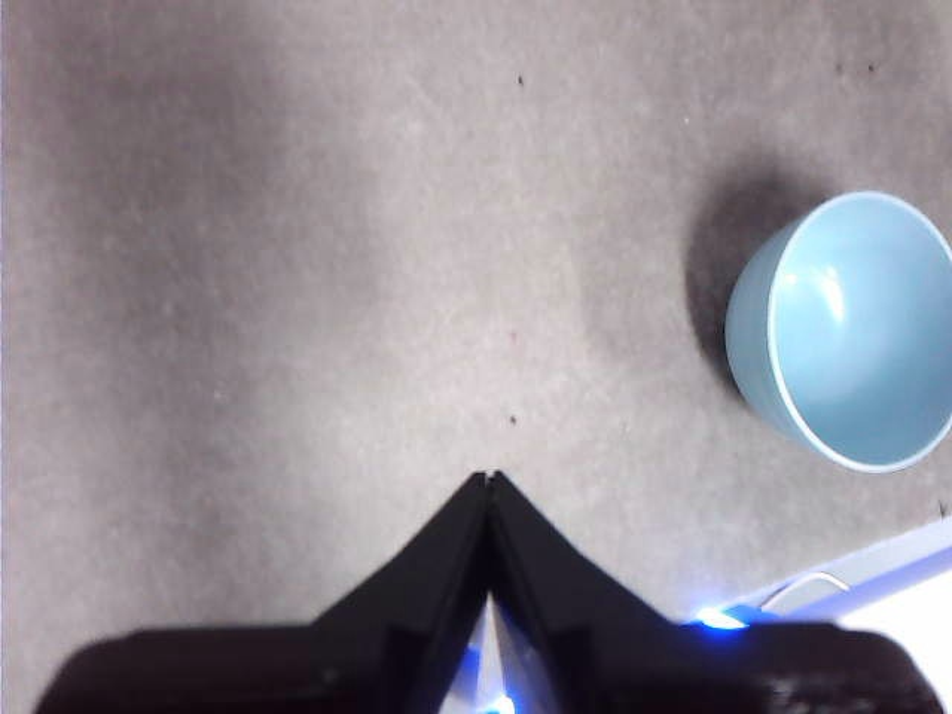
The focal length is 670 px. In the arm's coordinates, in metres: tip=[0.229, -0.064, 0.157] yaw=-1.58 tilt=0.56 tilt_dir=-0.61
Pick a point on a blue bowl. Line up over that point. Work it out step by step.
Blue bowl: at (838, 327)
Going straight down, the gripper lands at: (360, 468)
Gap right in the image ≈ 0.244 m
Gap up in the image ≈ 0.066 m
Image right, in the arm's axes = (cos(yaw), sin(yaw)) = (cos(-1.58), sin(-1.58)) = (-0.009, -1.000)
Image up, in the arm's axes = (-sin(yaw), cos(yaw)) = (1.000, -0.009)
Move = gap right * image right + gap up * image up = 0.244 * (-0.009, -1.000) + 0.066 * (1.000, -0.009) = (0.064, -0.245) m
Target = tip + move = (0.229, -0.064) + (0.064, -0.245) = (0.293, -0.309) m
Distance to move = sqrt(0.064^2 + (-0.245)^2) = 0.253 m
Lined up before the move (within 0.02 m)? 0.253 >= 0.02, so no
